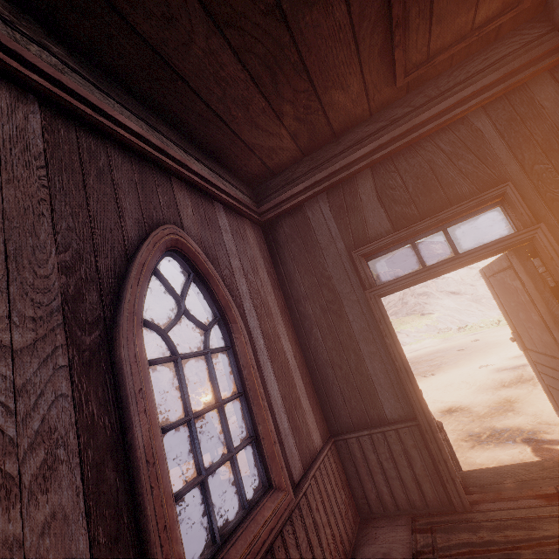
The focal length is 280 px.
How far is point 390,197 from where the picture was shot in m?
3.37

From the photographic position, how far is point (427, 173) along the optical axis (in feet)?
10.6

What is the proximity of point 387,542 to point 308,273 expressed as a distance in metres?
2.84

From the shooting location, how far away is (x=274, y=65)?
99.7 inches

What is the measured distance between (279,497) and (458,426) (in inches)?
264

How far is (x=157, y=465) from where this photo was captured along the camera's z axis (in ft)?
4.37

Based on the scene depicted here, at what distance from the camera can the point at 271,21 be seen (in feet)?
7.20

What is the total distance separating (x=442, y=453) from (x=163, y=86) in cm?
431

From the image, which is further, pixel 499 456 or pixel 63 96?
pixel 499 456

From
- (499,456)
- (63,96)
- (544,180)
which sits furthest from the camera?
(499,456)

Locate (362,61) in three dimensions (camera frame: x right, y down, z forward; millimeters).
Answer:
(818, -2159, 2770)

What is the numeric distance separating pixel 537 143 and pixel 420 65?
143 cm

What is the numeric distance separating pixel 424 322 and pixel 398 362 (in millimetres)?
27393

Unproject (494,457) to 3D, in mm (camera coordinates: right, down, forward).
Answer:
(3903, 3222, 5066)

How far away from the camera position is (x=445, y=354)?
16.8 meters

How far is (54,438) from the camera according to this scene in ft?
3.63

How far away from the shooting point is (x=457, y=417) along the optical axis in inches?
289

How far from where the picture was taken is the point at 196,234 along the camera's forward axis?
100 inches

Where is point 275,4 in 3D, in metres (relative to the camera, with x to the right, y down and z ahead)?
(-0.03, -2.06, 2.10)

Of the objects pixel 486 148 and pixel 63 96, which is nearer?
pixel 63 96

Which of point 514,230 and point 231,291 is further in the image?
point 514,230

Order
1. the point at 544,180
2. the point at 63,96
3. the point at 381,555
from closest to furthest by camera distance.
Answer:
the point at 63,96, the point at 381,555, the point at 544,180

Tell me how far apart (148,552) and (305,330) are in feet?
8.66
